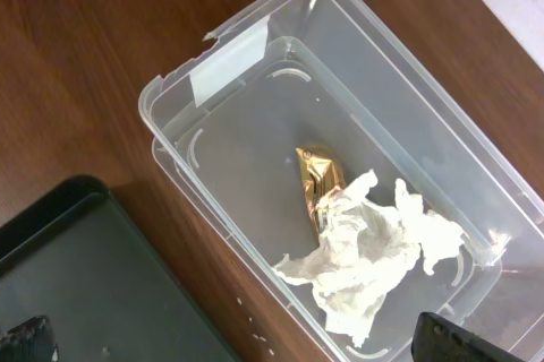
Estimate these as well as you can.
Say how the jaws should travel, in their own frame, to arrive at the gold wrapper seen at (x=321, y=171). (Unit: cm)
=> right 7.5 centimeters, then down 4.7 centimeters, then forward 24.2 centimeters
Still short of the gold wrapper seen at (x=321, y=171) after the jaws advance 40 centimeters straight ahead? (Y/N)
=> N
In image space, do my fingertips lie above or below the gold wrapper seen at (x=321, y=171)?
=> below
